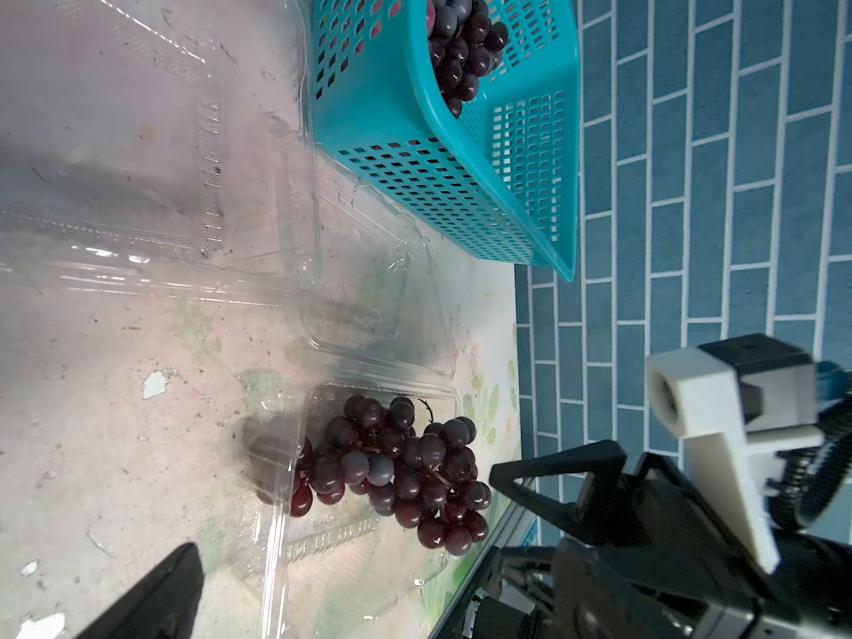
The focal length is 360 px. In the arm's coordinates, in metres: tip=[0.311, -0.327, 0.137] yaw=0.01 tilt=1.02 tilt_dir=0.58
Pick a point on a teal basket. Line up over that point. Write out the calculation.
Teal basket: at (482, 171)
Going straight down, the gripper lands at: (167, 458)
Gap right in the picture ≈ 0.108 m
Gap up in the picture ≈ 0.136 m
Picture right, in the arm's axes = (cos(yaw), sin(yaw)) = (cos(0.01), sin(0.01)) = (1.000, 0.010)
Picture up, in the arm's axes = (-sin(yaw), cos(yaw)) = (-0.010, 1.000)
Move = gap right · picture right + gap up · picture up = 0.108 · (1.000, 0.010) + 0.136 · (-0.010, 1.000) = (0.107, 0.137) m
Target = tip + move = (0.311, -0.327) + (0.107, 0.137) = (0.418, -0.190) m
Distance to move = √(0.107² + 0.137²) = 0.174 m
Lined up before the move (within 0.02 m)? 0.174 ≥ 0.02, so no
